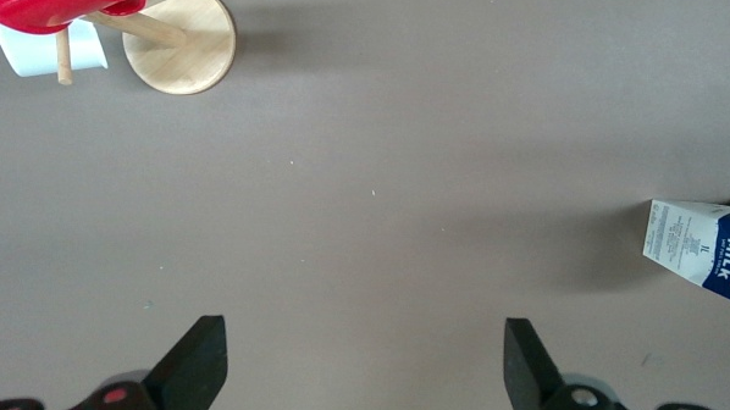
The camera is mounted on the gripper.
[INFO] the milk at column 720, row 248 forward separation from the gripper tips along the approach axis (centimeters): 29.0
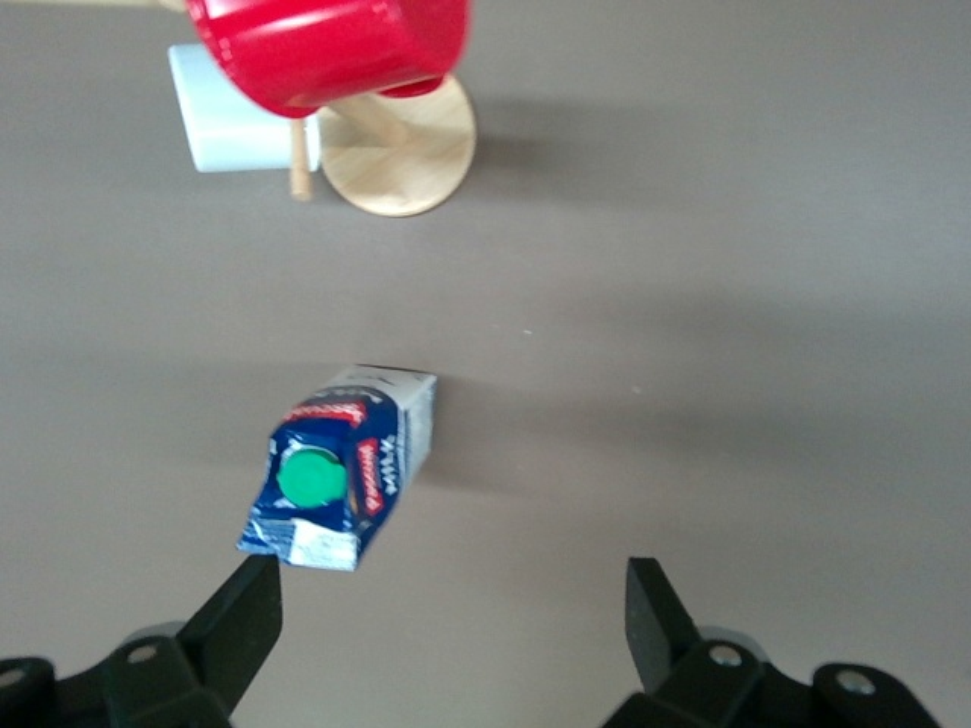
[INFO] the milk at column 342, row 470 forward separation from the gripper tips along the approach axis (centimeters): 15.8
